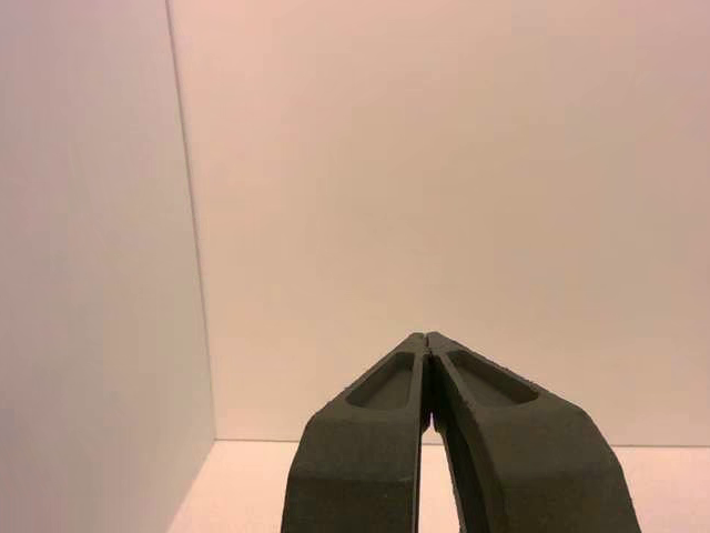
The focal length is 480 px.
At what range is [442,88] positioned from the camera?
0.54 m

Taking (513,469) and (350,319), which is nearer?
(513,469)

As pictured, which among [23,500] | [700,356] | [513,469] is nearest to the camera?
[513,469]

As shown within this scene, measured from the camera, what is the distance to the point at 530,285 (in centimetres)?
58.8

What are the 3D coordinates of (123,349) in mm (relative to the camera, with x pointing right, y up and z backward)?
(-225, -81, -488)

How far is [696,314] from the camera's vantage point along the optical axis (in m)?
0.58

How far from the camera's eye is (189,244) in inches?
24.26

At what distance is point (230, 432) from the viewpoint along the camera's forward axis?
0.71 metres

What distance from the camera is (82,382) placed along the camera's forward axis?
432mm

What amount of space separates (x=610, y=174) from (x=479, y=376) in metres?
0.53

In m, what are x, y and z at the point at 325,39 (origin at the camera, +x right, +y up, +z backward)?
(-0.031, 0.253, -0.539)

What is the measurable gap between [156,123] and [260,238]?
0.17 meters

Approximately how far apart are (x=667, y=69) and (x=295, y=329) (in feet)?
1.77

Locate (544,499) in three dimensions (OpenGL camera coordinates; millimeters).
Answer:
(27, -34, -67)

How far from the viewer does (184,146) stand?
59.9 centimetres

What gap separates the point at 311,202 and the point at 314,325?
0.538ft

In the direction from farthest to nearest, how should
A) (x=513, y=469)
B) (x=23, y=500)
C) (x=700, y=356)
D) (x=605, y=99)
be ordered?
(x=700, y=356) > (x=605, y=99) > (x=23, y=500) > (x=513, y=469)

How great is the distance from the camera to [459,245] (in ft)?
1.92

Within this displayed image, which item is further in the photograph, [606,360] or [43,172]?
[606,360]

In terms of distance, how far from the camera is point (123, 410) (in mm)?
486

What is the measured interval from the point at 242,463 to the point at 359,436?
2.085ft

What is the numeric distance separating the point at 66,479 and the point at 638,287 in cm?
63.3

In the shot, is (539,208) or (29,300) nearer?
(29,300)
